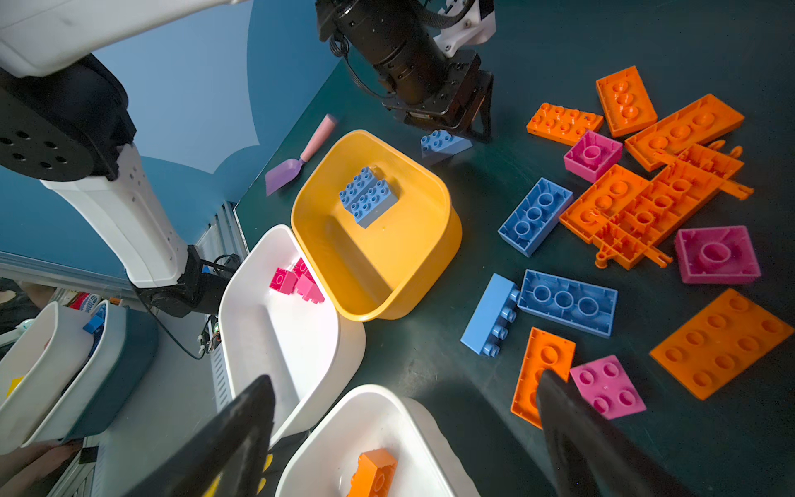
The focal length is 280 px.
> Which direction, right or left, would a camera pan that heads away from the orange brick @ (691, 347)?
left
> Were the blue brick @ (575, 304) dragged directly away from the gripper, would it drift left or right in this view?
right
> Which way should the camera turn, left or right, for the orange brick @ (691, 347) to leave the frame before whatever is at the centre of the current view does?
left
